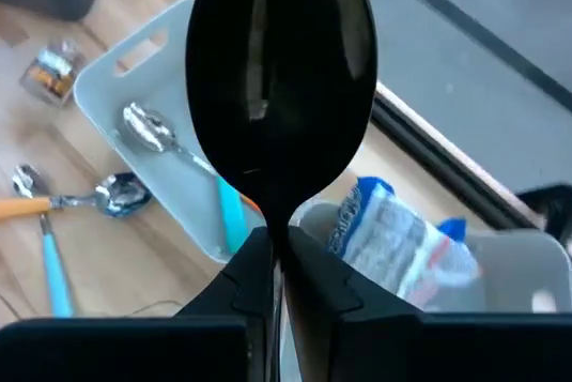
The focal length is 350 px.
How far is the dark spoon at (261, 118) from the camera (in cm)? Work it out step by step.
Real size ≈ 4.5 cm
Edge pixels: (191, 118), (369, 118)
Size in the image = 369 − 191 = 178 px
Depth = focal length × real size ÷ size in the image = 350 × 4.5 ÷ 178 = 8.8 cm
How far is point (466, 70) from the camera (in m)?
1.344
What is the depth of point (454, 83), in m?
1.325
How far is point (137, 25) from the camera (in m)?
0.374
